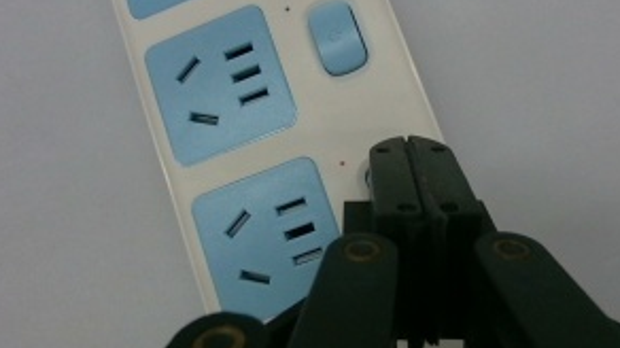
If I put my fingers on the left side of the white power strip, from the camera's view, are they between the white power strip and the blue switch?
A) no B) yes
A
A mislabeled point sits on the white power strip although it was supposed to mark the blue switch. Is the mistake an offset to the right or left?
A) right B) left
B
